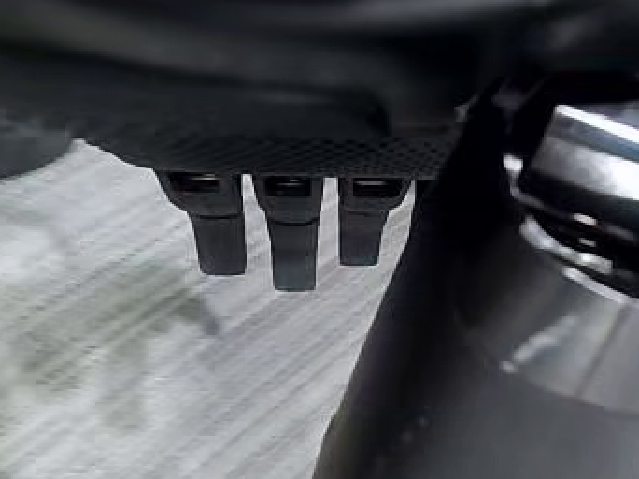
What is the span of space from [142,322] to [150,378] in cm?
6.0

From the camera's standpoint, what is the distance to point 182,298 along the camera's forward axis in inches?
24.17

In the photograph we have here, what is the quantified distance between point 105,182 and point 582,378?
59.1 centimetres

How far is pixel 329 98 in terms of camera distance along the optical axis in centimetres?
6.2

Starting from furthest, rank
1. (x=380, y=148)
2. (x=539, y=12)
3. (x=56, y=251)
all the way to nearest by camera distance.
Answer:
(x=56, y=251) → (x=380, y=148) → (x=539, y=12)

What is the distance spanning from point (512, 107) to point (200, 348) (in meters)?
0.589

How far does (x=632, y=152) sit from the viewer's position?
62mm

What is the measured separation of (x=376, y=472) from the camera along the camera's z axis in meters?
0.078

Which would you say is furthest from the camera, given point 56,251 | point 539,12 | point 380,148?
point 56,251

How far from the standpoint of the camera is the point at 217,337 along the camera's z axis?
2.049 ft

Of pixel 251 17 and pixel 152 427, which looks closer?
pixel 251 17

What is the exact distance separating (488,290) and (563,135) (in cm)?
1.9

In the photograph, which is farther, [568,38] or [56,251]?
[56,251]

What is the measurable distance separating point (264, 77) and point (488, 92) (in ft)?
0.081

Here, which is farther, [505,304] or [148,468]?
[148,468]

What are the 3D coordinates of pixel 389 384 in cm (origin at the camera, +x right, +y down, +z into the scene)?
(1.0, 2.1, 7.8)

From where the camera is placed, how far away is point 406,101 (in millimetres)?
63

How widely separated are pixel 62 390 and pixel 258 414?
0.663ft

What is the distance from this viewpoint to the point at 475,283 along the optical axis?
0.217ft

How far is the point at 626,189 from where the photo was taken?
63 mm

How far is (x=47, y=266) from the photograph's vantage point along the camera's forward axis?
1.875 feet

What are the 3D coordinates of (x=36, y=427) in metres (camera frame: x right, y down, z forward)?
(-0.274, 0.184, 0.562)

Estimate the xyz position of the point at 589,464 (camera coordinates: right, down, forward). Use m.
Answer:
(0.032, 0.027, 0.064)
